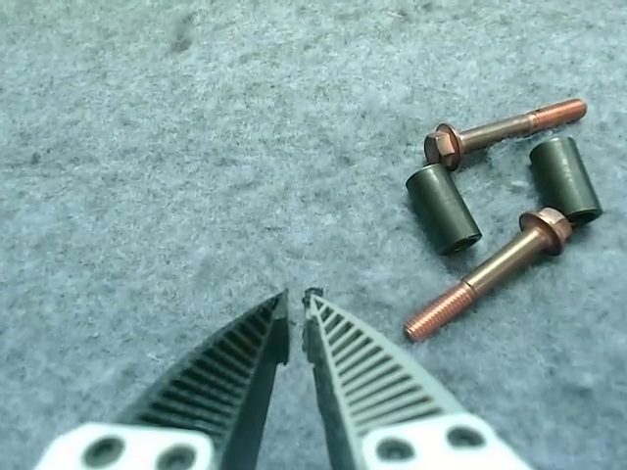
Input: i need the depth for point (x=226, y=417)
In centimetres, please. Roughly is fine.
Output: 8 centimetres
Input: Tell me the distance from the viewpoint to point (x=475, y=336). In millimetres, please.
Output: 168 millimetres
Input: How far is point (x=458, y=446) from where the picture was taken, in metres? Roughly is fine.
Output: 0.07 metres
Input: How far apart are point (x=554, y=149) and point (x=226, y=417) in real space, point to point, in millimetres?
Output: 167 millimetres
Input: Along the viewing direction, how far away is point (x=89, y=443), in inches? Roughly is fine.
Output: 3 inches
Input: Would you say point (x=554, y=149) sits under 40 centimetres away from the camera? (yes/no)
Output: Yes
